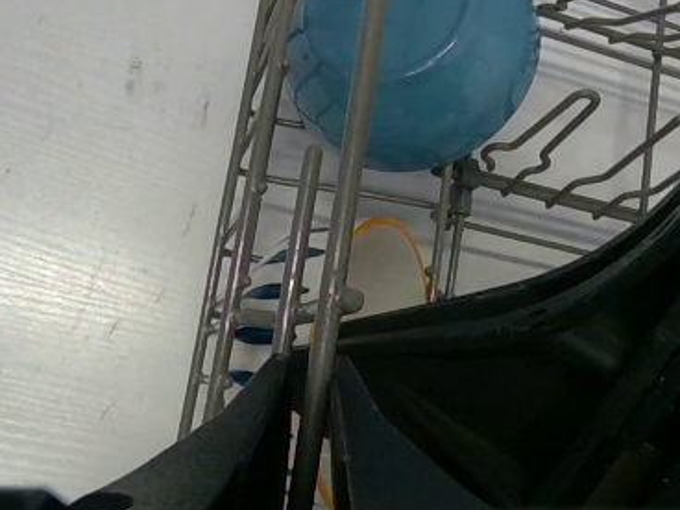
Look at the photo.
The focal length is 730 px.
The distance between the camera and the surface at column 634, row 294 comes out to 0.14 m.
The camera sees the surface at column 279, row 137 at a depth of 0.38 m.
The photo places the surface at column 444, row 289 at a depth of 0.39 m.
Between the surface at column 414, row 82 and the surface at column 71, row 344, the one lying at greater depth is the surface at column 71, row 344.
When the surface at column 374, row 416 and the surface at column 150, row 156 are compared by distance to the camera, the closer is the surface at column 374, row 416.
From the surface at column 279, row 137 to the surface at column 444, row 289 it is 0.12 m.
